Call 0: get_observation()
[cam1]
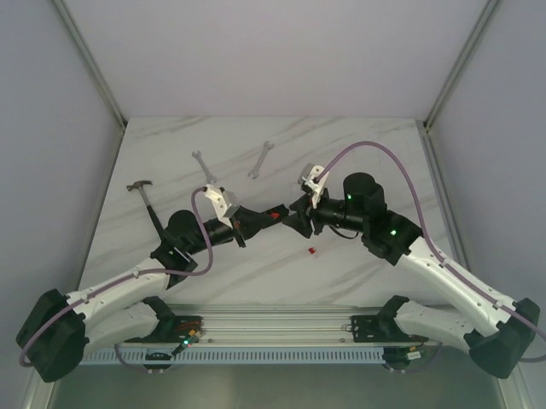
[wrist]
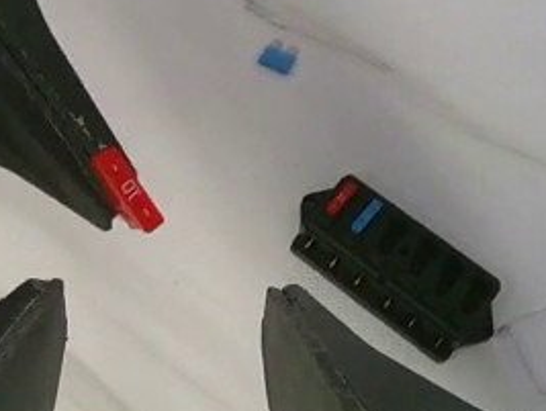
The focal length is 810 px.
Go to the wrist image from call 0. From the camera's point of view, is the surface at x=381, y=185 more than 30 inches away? no
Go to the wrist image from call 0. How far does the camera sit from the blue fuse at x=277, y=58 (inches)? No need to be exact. 18
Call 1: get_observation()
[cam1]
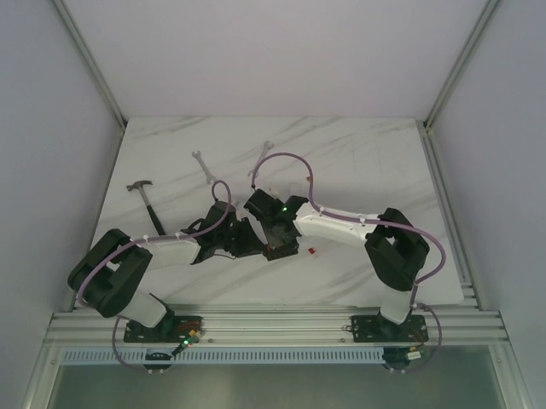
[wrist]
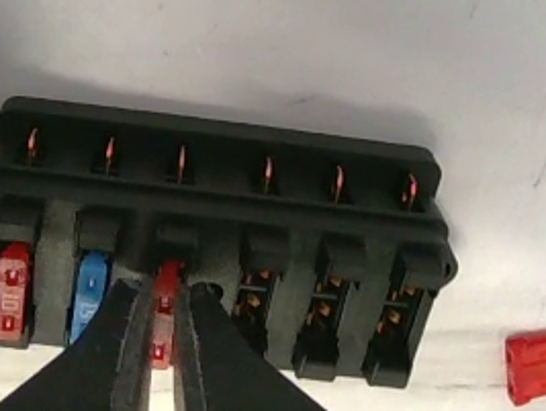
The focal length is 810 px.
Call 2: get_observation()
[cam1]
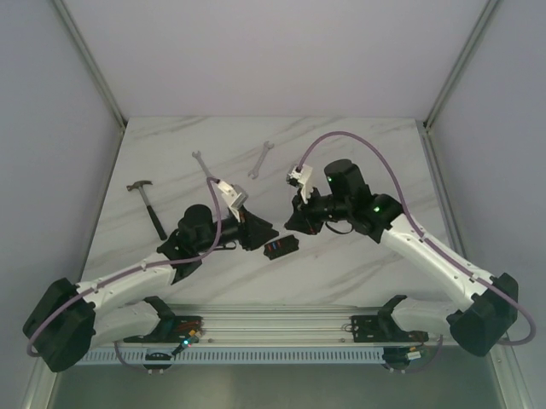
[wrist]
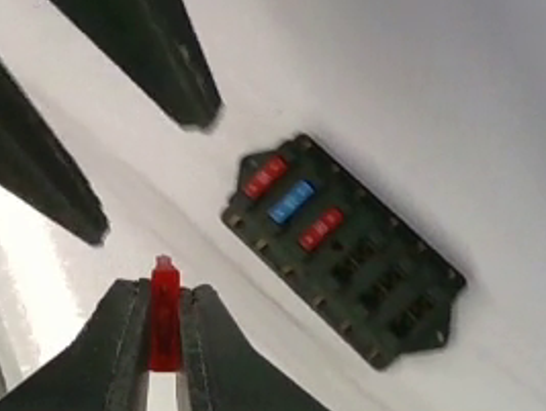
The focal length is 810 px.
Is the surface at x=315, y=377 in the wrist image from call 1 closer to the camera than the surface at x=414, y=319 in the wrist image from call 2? yes
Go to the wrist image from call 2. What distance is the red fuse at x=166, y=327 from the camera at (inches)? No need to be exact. 4
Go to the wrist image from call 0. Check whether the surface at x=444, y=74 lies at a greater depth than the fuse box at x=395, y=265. yes
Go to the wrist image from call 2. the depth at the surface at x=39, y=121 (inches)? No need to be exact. 6
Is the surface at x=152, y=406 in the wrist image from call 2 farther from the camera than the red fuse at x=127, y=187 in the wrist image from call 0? no
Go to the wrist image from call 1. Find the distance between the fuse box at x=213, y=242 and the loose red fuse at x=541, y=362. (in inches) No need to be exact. 4
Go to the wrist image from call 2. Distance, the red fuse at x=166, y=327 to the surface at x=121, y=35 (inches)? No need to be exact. 3
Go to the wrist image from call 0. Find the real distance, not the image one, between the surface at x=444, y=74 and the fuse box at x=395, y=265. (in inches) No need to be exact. 5
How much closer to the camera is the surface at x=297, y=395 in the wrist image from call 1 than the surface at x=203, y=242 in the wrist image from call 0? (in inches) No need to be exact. 13
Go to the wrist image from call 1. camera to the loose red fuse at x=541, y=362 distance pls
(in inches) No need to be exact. 8
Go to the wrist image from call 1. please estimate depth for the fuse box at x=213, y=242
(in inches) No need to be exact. 6
